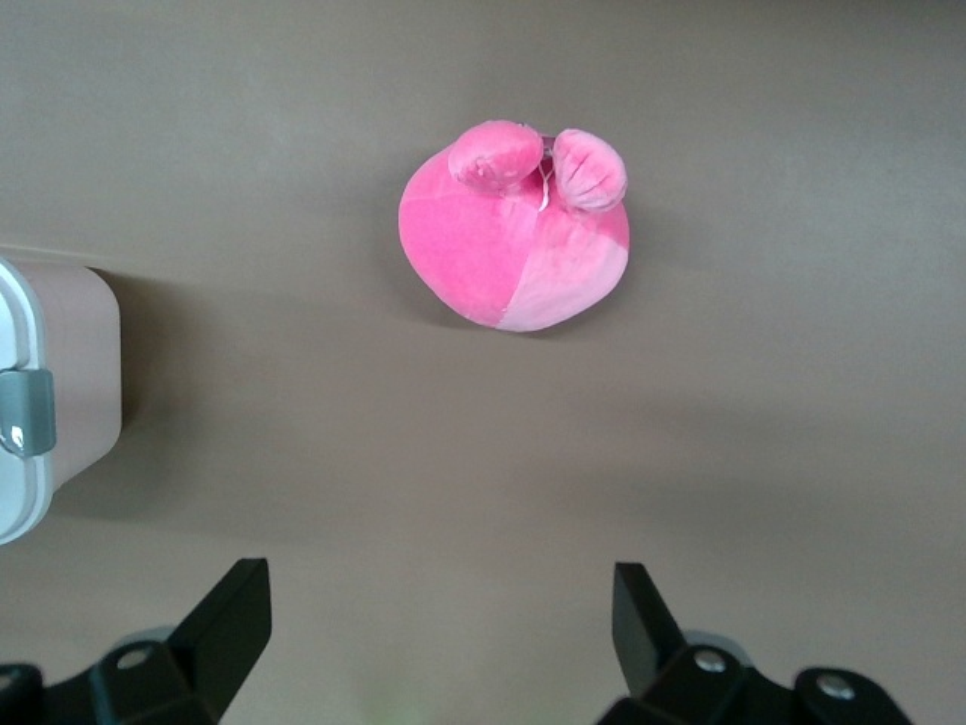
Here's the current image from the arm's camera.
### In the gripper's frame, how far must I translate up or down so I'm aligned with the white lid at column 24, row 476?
down 5.7cm

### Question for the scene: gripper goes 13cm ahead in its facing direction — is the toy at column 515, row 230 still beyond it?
yep

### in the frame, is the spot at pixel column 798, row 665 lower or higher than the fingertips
lower

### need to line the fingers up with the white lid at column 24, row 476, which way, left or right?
left

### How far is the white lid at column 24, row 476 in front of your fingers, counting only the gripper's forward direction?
27.4cm

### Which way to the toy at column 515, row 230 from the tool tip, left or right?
right

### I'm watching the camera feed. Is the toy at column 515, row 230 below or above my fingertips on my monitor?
above

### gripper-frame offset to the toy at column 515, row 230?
right 3.3cm / up 12.3cm / forward 25.1cm

